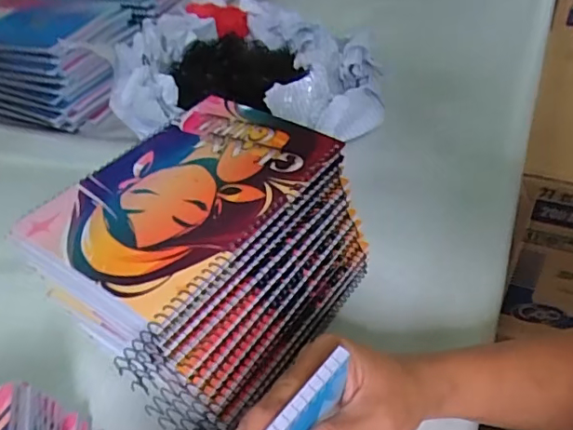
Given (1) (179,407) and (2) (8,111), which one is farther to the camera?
(2) (8,111)

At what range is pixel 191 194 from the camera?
37.1cm

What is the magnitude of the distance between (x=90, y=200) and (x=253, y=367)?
0.539 feet

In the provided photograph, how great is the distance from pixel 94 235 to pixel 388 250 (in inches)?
10.67

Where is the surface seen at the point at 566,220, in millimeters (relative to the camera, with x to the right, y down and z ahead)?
(344, 6, 625)

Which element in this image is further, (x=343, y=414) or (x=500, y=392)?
(x=500, y=392)

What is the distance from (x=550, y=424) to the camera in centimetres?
32.4

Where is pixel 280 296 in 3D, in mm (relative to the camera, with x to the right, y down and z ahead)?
(-4, 60, 383)

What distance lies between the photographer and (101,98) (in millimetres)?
694

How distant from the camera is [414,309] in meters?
0.451

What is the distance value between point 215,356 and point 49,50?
478mm

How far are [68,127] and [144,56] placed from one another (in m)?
0.140

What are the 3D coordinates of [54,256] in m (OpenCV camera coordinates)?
(-0.144, 0.026, 0.333)

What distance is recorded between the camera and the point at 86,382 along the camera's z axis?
0.428m

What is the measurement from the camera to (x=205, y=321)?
33.2cm

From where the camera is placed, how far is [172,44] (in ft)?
2.169

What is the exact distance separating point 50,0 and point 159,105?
35.4 centimetres

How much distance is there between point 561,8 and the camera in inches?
37.55

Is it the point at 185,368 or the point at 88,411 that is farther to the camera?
the point at 88,411

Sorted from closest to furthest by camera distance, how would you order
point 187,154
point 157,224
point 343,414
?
1. point 343,414
2. point 157,224
3. point 187,154

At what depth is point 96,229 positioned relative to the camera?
1.157 feet

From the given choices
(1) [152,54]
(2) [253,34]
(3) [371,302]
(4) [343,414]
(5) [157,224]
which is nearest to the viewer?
(4) [343,414]

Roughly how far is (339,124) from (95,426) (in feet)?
1.246
